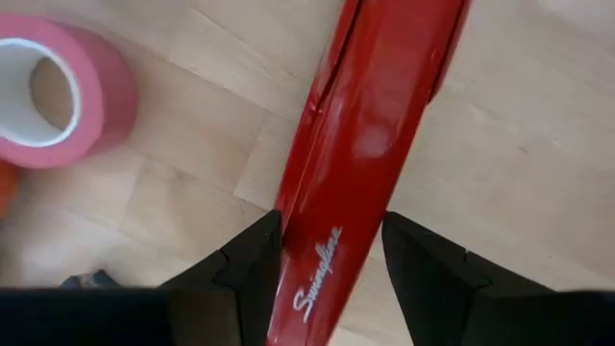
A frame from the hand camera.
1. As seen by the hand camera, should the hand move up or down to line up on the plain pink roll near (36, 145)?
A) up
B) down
A)
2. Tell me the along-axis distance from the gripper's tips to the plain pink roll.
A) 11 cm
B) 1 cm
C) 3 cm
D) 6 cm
C)
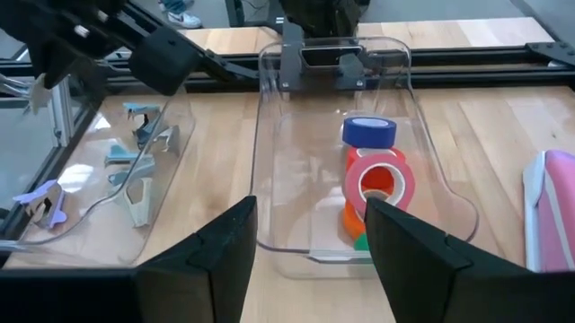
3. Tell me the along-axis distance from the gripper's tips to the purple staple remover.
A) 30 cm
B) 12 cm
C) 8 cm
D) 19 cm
D)
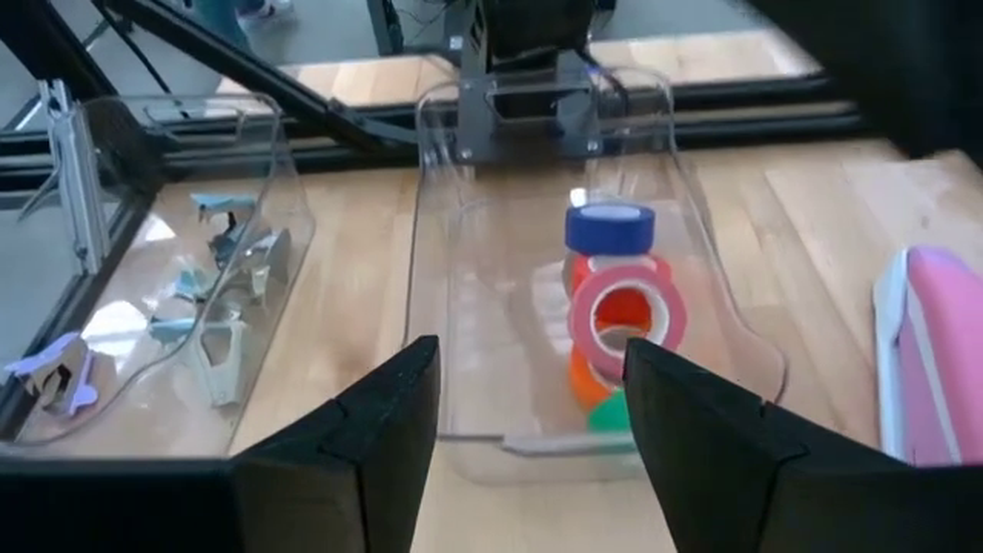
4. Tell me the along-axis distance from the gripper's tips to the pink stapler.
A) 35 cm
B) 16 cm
B)
